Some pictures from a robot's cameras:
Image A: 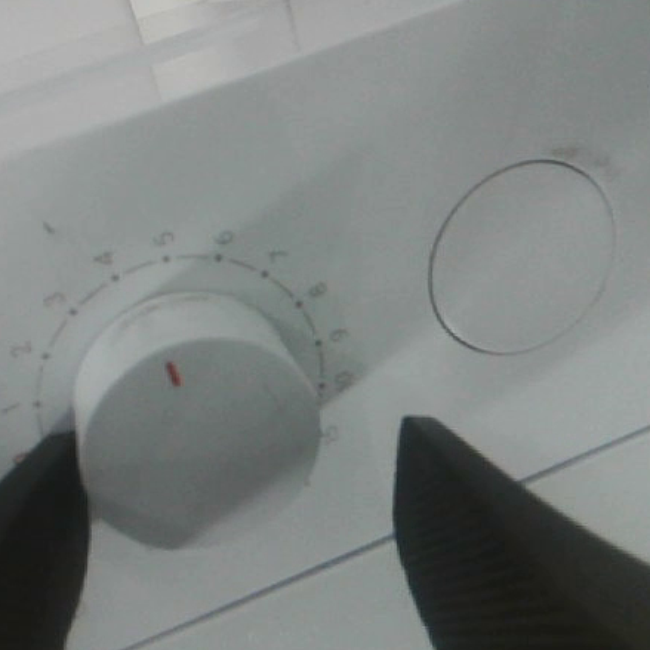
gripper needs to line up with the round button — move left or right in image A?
right
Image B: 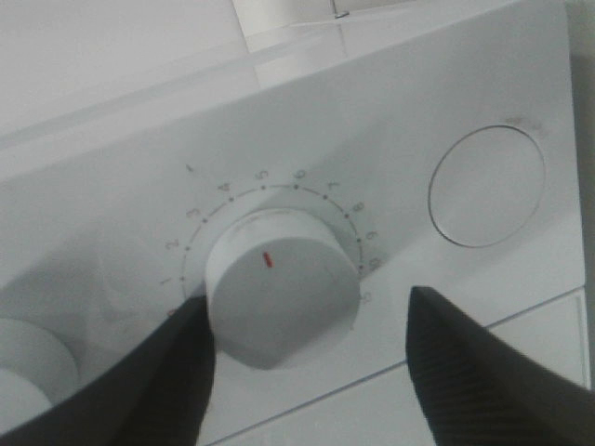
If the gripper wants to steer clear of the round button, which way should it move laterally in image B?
left
